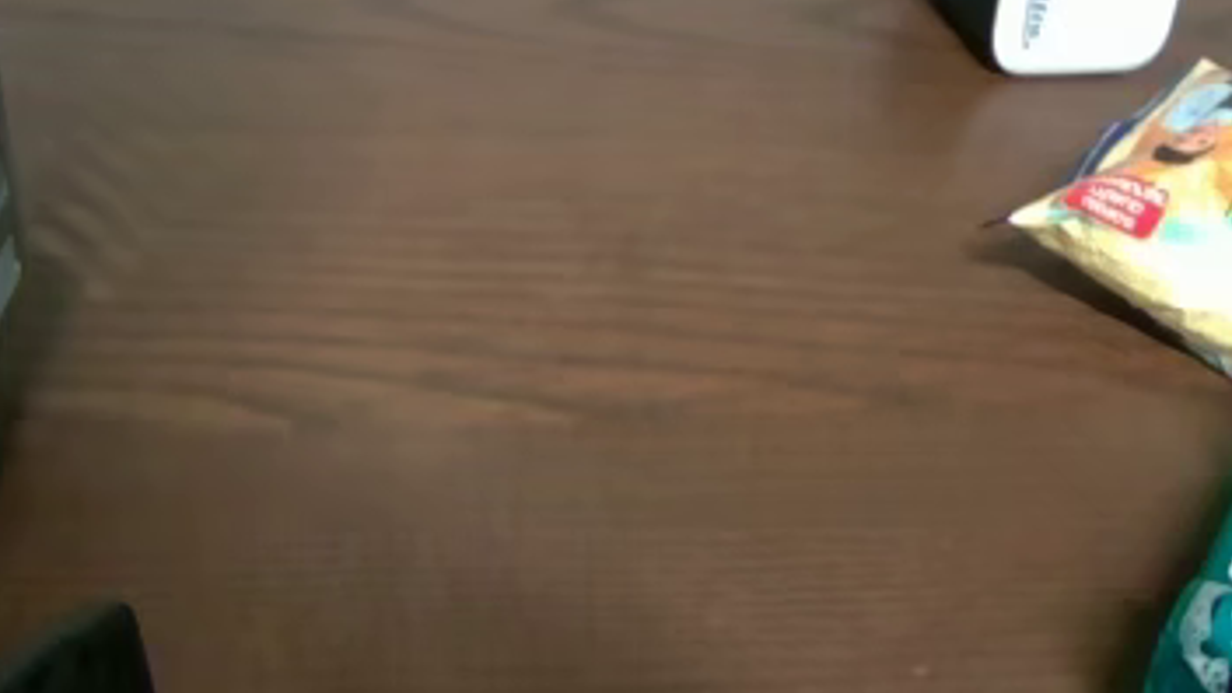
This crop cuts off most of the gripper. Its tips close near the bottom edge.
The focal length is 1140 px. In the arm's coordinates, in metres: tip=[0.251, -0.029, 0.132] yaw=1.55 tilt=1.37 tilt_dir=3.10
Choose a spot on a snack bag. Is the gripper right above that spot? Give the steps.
Snack bag: pixel (1202, 215)
Where the gripper would land: below the picture
Error right in the picture ≈ 0.167 m
Error up in the picture ≈ 0.225 m
Picture right, in the arm's axes = (cos(yaw), sin(yaw)) = (cos(1.55), sin(1.55)) = (0.021, 1.000)
Picture up, in the arm's axes = (-sin(yaw), cos(yaw)) = (-1.000, 0.021)
Move = error right × picture right + error up × picture up = 0.167 × (0.021, 1.000) + 0.225 × (-1.000, 0.021) = (-0.221, 0.172) m
New position = tip + move = (0.251, -0.029) + (-0.221, 0.172) = (0.030, 0.143) m
Length of the move = √((-0.221)² + 0.172²) = 0.280 m
Lined up (within 0.02 m)? 0.280 ≥ 0.02, so no
